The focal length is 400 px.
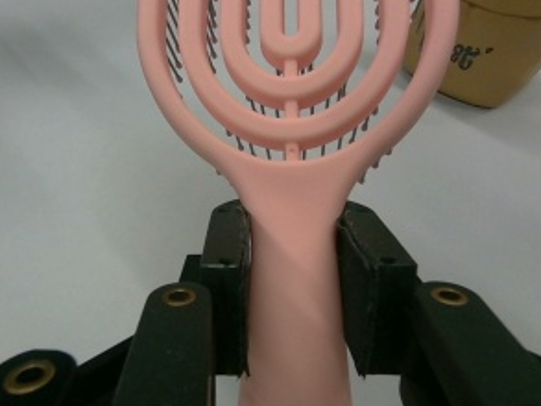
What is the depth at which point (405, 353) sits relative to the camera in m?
0.075

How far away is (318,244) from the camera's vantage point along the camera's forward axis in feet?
0.289

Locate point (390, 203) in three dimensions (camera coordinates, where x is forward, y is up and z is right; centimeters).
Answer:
(20.8, -0.1, 6.1)

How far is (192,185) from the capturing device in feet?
0.729

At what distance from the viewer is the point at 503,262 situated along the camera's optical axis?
0.608ft

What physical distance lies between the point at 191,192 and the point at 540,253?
172mm

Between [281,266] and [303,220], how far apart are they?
0.45 inches

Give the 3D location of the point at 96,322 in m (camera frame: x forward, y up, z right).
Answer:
(0.176, -0.054, -0.078)

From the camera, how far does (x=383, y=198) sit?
210 mm

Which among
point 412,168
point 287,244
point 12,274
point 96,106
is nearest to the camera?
point 287,244

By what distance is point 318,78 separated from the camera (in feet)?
0.290

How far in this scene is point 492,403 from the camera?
0.048 m

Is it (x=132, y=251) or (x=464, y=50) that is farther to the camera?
(x=464, y=50)

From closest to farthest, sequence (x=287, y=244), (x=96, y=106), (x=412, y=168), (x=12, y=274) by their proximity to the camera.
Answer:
(x=287, y=244) < (x=12, y=274) < (x=412, y=168) < (x=96, y=106)

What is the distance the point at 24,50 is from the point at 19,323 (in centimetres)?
24.1

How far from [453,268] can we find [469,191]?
0.049 meters

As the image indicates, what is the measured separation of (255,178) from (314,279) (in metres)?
0.026

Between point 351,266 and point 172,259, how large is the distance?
0.130 m

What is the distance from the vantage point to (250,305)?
86 millimetres

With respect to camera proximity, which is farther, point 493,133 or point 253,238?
point 493,133

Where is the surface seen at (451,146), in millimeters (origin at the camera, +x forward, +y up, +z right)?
(230, 32, 101)

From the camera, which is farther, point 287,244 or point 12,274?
point 12,274

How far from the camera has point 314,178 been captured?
9.0cm
